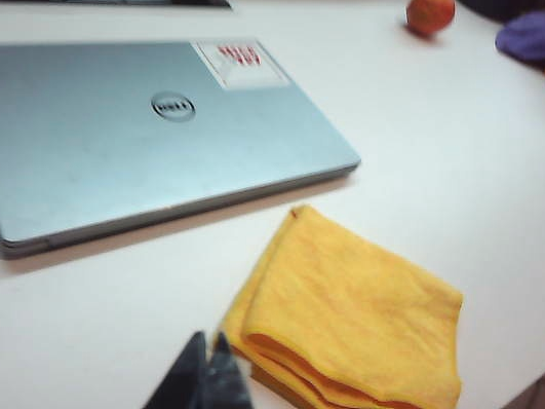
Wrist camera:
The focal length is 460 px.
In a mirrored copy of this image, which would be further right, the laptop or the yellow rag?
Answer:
The laptop.
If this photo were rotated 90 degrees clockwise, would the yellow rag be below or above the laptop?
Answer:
Below.
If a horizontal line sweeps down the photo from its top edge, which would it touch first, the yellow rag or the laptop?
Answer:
The laptop.
